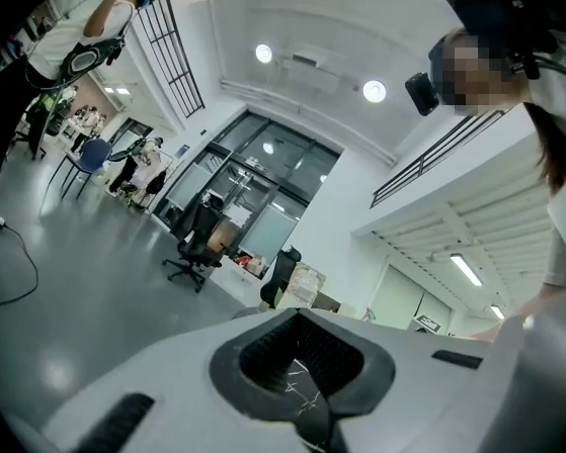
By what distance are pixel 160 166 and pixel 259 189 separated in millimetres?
2681

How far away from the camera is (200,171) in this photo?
12.780ft

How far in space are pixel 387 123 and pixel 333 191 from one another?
2.263 meters

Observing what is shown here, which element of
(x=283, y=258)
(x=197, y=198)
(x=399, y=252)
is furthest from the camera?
(x=197, y=198)

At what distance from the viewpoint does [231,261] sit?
265.7 centimetres

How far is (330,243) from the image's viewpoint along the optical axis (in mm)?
3201

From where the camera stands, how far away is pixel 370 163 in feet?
12.050

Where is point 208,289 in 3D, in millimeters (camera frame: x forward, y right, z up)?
(2106, -1146, -942)

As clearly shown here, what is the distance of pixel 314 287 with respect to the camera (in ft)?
1.242

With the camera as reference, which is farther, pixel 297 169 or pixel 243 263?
pixel 297 169

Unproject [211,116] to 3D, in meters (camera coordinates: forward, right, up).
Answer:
(3.929, -2.207, 3.323)

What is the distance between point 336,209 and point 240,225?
2.279 metres

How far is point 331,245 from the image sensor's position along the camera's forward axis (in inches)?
125.63

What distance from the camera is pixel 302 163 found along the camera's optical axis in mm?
4024

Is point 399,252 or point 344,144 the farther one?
point 344,144

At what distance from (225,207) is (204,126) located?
102.28 inches

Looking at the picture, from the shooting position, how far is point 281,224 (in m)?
3.599

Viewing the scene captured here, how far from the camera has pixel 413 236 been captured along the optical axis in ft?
7.891

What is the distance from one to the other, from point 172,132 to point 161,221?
8.828ft

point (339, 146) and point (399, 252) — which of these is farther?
point (339, 146)

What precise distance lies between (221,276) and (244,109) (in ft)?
16.363

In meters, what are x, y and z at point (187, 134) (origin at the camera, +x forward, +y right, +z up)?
(3.741, -2.759, 2.645)

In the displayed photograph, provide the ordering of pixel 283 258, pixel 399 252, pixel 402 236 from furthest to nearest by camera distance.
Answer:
pixel 399 252 → pixel 402 236 → pixel 283 258
